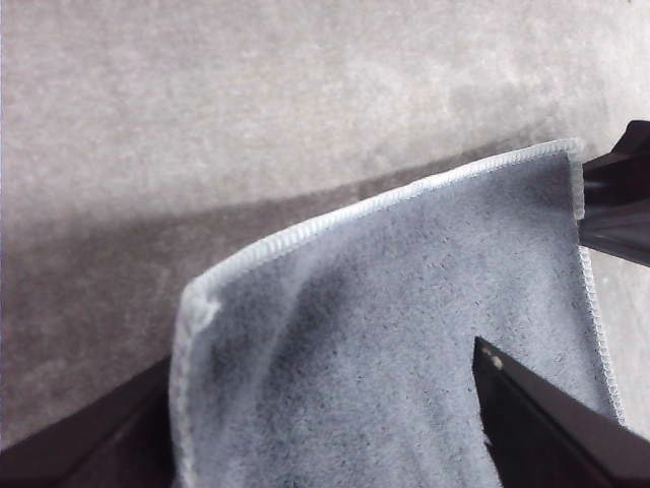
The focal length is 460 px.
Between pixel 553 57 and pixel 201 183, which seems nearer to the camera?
pixel 201 183

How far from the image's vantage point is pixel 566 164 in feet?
0.819

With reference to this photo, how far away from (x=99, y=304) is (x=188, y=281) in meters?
0.023

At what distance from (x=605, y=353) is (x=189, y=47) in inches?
10.04

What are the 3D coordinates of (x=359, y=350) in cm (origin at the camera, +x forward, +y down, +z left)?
(16.2, 3.7, -0.7)

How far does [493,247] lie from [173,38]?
15.5cm

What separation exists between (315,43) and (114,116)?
78 millimetres

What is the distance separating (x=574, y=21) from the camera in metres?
0.290

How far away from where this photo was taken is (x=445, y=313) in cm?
18.9

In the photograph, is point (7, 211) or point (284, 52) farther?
point (284, 52)

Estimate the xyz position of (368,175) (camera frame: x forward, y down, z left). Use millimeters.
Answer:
(175, -26, -11)

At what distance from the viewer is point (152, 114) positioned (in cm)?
13.1

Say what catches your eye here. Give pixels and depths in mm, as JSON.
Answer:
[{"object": "cloth", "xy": [386, 334], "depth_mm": 170}]

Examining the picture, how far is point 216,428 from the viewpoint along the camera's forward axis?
12.5cm

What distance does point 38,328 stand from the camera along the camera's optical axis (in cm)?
11.0

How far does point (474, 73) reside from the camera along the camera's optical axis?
0.731 feet

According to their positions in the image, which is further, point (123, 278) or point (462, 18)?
point (462, 18)

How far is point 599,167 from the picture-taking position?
243 millimetres
